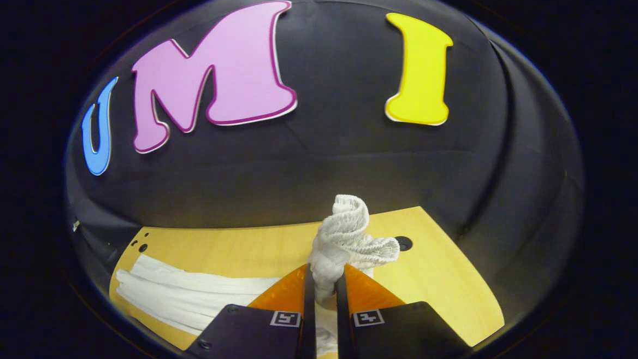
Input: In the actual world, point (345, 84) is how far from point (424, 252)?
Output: 42.4 centimeters
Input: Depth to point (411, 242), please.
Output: 35.3 centimeters
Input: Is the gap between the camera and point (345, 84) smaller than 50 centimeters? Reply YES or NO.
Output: YES
